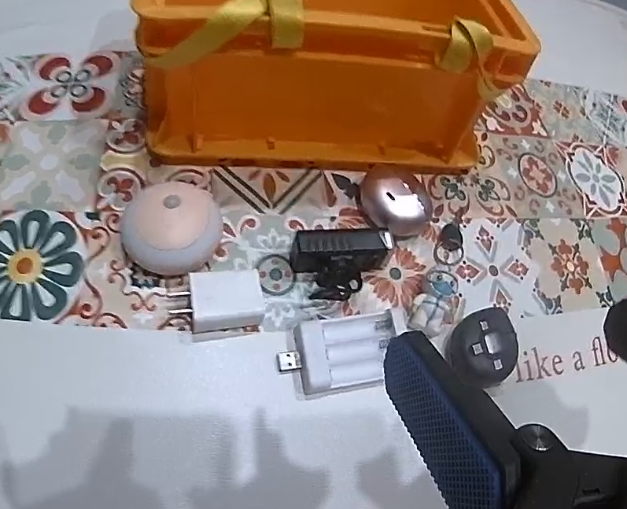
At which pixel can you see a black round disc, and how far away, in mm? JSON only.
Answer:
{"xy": [483, 347], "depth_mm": 324}

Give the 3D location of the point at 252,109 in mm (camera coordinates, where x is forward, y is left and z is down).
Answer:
(349, 43, -108)

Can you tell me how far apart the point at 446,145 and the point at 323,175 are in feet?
0.37

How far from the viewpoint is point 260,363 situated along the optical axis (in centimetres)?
31.5

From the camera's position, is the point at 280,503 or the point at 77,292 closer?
the point at 280,503

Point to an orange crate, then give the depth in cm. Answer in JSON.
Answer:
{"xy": [318, 90], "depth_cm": 33.4}

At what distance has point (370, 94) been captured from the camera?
0.34 metres

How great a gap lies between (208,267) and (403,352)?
246mm

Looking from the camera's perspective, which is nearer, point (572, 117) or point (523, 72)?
point (523, 72)

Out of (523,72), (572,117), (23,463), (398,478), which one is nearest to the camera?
(23,463)

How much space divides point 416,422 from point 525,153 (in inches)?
17.05

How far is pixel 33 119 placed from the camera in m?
0.37

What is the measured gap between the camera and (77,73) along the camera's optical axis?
0.41m

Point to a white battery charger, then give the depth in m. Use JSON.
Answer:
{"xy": [341, 349], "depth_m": 0.327}

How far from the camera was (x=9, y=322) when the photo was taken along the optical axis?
0.29 m

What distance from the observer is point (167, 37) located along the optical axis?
10.51 inches

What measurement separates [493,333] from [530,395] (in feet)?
0.23

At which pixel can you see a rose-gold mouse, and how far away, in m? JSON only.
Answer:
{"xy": [396, 198], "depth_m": 0.366}

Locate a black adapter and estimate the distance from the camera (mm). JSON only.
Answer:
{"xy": [341, 251], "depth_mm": 336}

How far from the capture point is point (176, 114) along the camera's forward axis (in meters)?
0.35

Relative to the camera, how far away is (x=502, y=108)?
1.621 feet

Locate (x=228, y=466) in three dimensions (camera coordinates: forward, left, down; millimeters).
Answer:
(280, 46, 134)

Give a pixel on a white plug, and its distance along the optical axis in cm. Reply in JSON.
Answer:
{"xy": [223, 302], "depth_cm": 30.6}
